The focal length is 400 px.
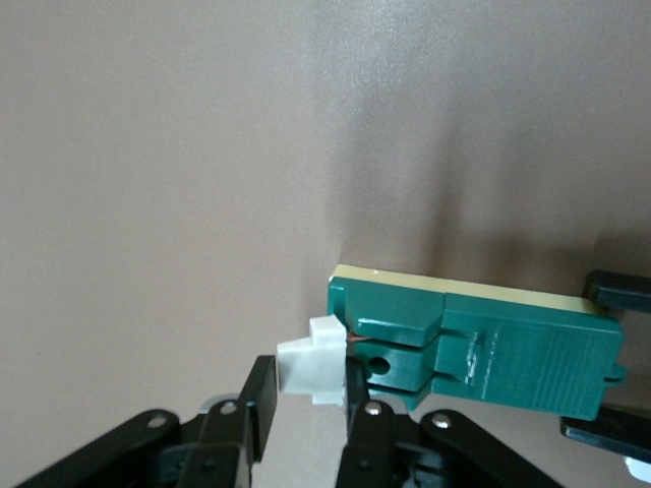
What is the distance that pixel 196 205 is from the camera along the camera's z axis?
208 millimetres

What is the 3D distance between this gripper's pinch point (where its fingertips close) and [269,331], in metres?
0.06

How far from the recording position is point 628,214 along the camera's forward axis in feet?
0.52

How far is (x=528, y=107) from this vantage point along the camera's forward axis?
0.15 metres

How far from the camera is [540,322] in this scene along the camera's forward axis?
0.15 m

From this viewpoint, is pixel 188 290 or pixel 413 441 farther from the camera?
pixel 188 290

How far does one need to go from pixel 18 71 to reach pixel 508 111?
0.820 ft

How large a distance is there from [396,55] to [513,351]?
0.13 metres

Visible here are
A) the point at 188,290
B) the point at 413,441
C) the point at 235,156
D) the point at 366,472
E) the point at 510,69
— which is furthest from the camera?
the point at 188,290

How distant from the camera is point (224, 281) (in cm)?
21.7

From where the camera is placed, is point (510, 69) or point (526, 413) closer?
point (510, 69)

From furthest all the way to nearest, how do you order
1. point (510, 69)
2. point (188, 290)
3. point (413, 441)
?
point (188, 290) → point (510, 69) → point (413, 441)

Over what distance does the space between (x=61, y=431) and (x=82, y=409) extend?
37 mm

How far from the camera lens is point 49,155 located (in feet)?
0.73

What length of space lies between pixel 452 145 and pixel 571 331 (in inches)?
3.45

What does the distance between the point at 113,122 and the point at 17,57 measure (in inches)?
2.53

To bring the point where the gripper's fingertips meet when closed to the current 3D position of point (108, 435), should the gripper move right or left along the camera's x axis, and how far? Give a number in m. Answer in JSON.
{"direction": "left", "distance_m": 0.049}

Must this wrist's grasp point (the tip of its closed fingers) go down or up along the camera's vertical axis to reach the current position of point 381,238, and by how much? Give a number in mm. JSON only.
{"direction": "up", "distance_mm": 63}

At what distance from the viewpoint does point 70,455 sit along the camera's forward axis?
0.10m

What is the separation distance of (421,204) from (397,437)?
10.2 cm

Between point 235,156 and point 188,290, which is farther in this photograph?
point 188,290

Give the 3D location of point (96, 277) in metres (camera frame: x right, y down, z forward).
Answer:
(-0.143, 0.019, 0.241)

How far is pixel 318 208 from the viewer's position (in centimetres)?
19.1

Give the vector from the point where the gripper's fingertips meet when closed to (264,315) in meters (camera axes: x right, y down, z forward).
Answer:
(-0.024, -0.021, 0.053)

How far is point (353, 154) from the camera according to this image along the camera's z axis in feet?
0.59

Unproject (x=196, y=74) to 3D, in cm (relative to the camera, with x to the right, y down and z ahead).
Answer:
(-6.3, -8.1, 18.6)

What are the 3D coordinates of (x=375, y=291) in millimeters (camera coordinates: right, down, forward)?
(21, 20, 171)
